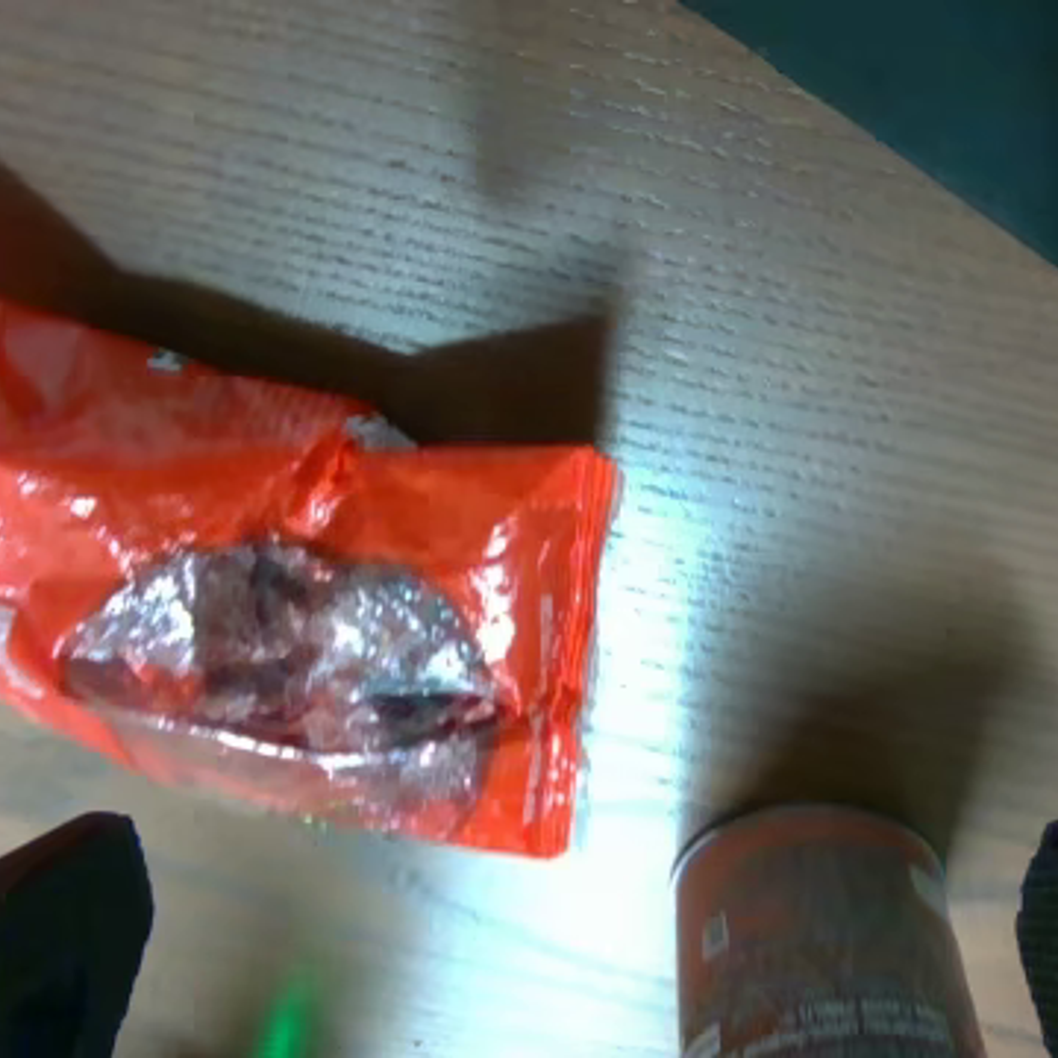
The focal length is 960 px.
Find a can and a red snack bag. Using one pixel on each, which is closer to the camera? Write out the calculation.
Can: at (821, 956), depth ≈ 19.3 cm
Red snack bag: at (77, 524), depth ≈ 15.2 cm
Comparison: 15.2 < 19.3
Answer: red snack bag
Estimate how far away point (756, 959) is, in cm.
20.0
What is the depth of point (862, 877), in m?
0.209
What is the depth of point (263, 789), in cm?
19.0
